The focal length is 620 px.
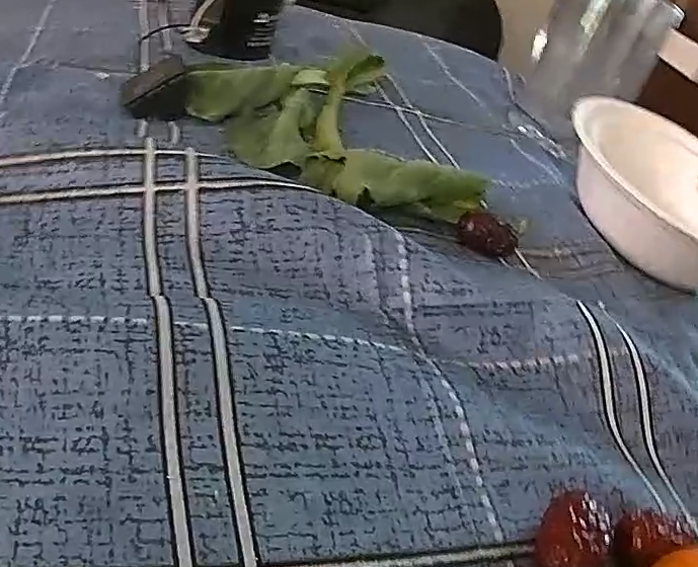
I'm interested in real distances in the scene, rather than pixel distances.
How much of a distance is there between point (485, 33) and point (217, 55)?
1.033 meters

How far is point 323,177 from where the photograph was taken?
10.23 inches

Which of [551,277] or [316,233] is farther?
[551,277]

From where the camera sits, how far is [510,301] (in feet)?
0.711

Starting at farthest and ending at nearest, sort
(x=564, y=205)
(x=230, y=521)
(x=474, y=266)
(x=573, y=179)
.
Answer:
(x=573, y=179)
(x=564, y=205)
(x=474, y=266)
(x=230, y=521)

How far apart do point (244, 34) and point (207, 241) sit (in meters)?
0.220

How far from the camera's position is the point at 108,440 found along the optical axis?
13.7 cm

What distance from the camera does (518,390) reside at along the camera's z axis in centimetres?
20.6

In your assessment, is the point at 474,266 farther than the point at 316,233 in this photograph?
Yes

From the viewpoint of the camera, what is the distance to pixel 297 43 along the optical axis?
42.9 centimetres

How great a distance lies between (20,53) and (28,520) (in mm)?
297

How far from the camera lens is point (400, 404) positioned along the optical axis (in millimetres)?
176

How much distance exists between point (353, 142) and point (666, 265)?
0.179 m

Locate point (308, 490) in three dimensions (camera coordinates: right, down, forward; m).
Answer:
(-0.010, 0.050, 0.146)

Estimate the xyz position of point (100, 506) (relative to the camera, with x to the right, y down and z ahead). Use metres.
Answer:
(-0.055, 0.047, 0.123)

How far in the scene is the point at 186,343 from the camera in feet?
0.548

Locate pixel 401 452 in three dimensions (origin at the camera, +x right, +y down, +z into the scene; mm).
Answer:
(15, 45, 165)

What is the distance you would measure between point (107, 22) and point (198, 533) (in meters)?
0.371

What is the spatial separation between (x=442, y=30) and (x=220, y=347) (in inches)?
46.48

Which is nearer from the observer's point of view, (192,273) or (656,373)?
(192,273)

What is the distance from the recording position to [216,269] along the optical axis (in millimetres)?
200

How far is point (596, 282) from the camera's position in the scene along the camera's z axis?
28.3 centimetres

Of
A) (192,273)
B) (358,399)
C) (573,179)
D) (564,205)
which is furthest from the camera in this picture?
(573,179)
